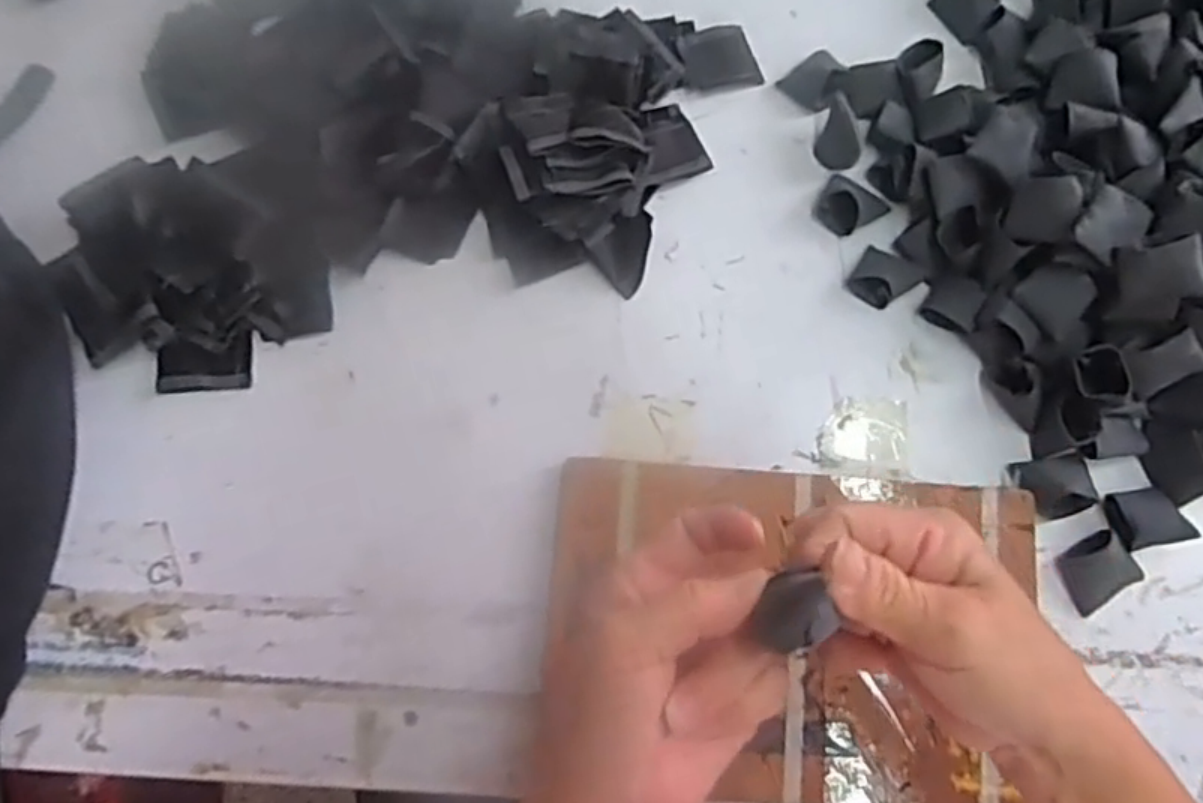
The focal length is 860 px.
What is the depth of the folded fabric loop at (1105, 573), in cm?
49.6
